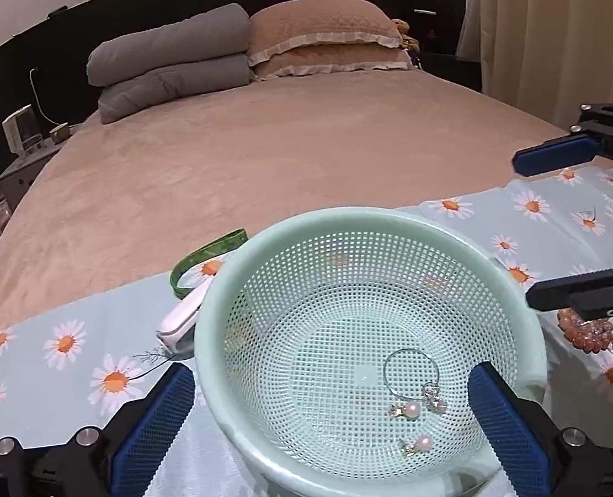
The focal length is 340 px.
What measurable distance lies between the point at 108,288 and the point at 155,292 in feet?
0.224

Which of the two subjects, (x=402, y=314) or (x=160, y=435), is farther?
(x=402, y=314)

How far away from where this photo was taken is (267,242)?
0.233 m

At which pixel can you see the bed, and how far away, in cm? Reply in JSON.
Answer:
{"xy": [220, 160], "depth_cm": 57.1}

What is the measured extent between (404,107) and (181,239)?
2.128ft

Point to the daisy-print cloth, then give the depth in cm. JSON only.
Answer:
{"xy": [55, 352], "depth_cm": 26.7}

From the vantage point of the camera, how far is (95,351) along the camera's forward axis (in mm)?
268

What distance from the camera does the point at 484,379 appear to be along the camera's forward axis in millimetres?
93

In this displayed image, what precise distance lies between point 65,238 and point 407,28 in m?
1.852

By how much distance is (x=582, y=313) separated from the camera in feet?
0.331

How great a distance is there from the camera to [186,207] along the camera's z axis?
0.453 m

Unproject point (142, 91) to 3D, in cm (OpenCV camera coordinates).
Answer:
(-60.5, -57.8, 104.4)

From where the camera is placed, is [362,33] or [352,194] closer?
[352,194]

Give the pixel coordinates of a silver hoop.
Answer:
(411, 373)

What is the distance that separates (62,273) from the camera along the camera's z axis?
1.216 ft

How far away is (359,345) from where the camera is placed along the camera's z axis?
10.06 inches

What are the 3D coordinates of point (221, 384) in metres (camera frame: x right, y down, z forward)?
(-0.043, 0.067, 0.155)

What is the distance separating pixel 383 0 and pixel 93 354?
195.9cm

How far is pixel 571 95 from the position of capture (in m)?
1.031

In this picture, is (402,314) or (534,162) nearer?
(534,162)
